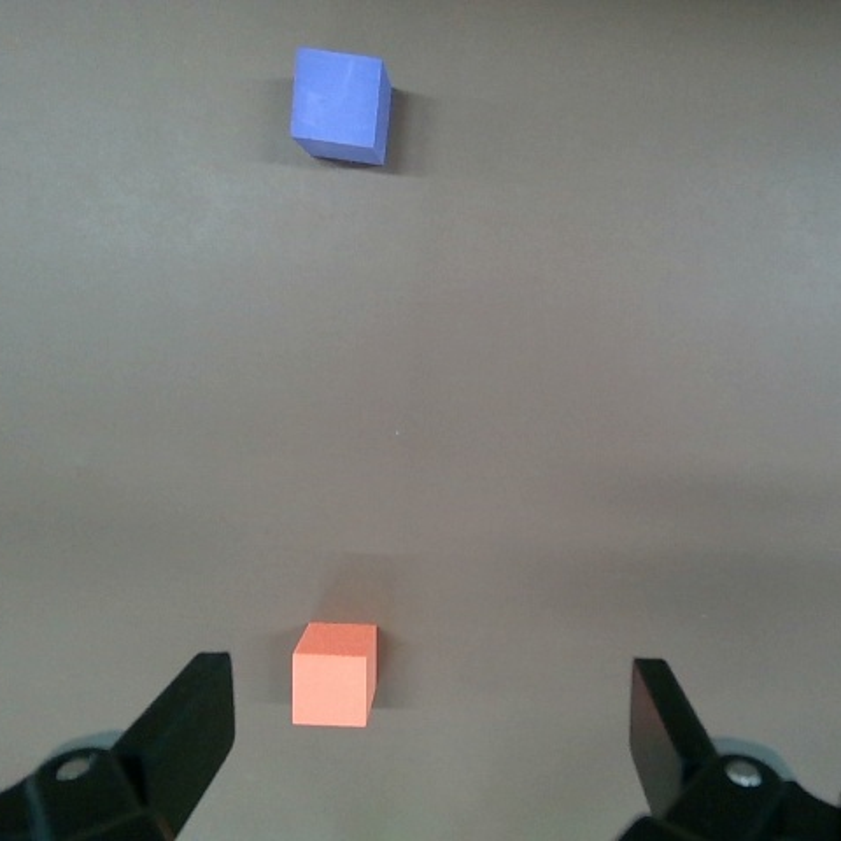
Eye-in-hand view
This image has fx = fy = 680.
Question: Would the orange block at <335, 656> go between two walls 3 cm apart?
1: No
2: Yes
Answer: 1

